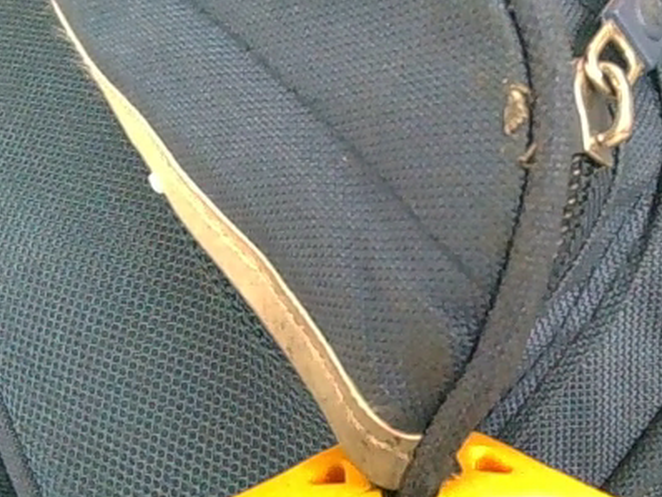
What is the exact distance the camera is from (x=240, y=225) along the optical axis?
0.098m

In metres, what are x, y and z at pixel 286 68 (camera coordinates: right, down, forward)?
(-0.007, -0.028, 0.104)

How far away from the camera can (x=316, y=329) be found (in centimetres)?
9.0

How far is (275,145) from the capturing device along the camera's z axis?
0.099m

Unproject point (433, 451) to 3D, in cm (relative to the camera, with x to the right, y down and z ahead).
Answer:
(1.2, 2.5, 7.9)

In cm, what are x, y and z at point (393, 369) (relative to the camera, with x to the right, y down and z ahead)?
(0.8, 1.6, 8.4)

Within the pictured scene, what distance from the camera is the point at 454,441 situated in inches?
3.10

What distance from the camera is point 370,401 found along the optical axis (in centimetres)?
8.4

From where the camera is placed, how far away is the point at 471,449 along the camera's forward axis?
0.270 ft

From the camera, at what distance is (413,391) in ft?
0.271

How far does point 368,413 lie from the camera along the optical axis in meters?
0.084

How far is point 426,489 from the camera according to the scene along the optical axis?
0.237 ft
